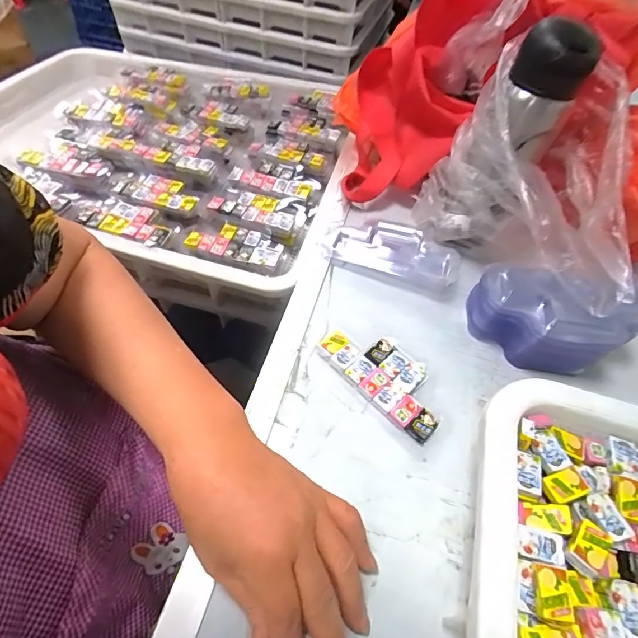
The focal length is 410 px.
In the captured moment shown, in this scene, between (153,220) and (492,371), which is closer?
(492,371)

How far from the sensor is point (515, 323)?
0.350 meters

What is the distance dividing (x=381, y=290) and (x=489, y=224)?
12.3cm

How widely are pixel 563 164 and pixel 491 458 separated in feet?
1.000

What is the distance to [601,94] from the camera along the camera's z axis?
0.336m

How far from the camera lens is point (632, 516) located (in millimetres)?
245

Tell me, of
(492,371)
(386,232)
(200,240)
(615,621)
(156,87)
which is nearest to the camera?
(615,621)

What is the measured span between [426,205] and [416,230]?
0.093 feet

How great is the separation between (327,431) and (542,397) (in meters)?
0.156

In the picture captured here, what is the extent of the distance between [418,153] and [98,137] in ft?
1.559

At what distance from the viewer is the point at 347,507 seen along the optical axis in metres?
0.258

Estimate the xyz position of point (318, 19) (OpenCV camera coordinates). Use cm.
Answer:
(-0.1, -59.9, 81.2)

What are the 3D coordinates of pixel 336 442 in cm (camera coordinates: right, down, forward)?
(1.4, 9.7, 31.8)

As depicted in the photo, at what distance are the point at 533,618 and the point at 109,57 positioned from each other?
1.030m

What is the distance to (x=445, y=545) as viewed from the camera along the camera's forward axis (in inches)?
11.06

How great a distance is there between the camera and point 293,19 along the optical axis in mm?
832

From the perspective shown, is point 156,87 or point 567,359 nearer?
point 567,359

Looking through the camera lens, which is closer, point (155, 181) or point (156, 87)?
point (155, 181)

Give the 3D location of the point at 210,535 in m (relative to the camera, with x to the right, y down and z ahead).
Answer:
(-0.059, 0.117, 0.219)

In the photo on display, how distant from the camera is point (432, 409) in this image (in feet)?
1.117

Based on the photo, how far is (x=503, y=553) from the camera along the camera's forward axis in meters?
0.230

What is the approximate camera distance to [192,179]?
22.71 inches

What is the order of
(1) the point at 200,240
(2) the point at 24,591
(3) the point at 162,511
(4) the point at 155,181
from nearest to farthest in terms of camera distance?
(2) the point at 24,591 → (3) the point at 162,511 → (1) the point at 200,240 → (4) the point at 155,181
